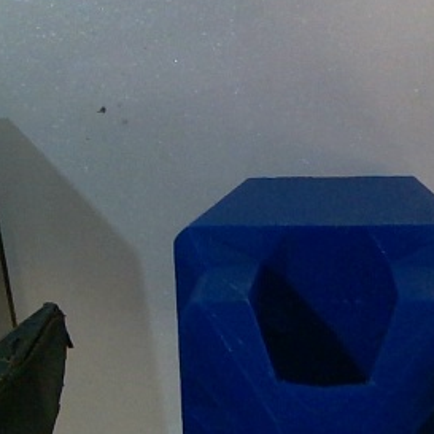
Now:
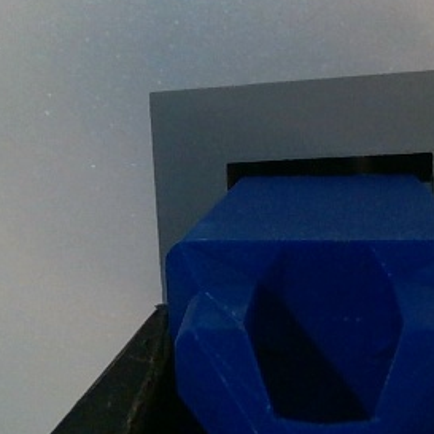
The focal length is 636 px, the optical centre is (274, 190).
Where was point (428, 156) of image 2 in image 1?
moved
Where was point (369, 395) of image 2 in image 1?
on the gripper
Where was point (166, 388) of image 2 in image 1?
on the gripper
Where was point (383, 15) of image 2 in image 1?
out of view
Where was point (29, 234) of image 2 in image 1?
out of view
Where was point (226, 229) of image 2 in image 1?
on the gripper
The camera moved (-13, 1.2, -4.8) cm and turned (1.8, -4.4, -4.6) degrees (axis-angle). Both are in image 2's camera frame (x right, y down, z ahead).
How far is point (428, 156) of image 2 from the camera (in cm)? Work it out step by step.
In image 1: it moved, so can't triangulate
Depth by eye: about 14.2 cm
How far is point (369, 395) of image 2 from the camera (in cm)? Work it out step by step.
In image 1: it moves with the camera, so can't triangulate
Depth by eye: about 8.7 cm
